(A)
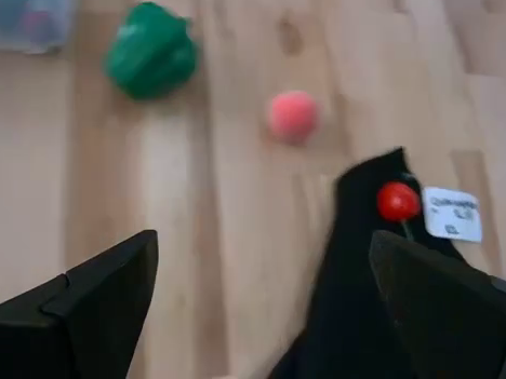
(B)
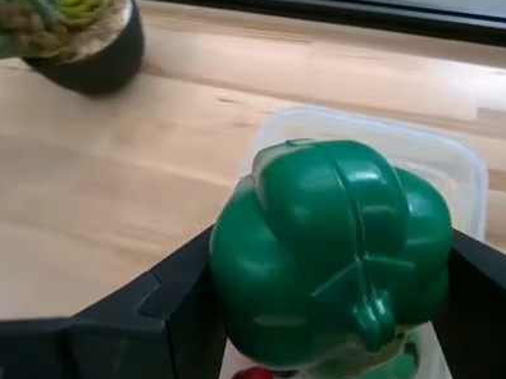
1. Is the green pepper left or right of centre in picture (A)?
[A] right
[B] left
B
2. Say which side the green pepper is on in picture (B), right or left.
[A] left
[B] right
B
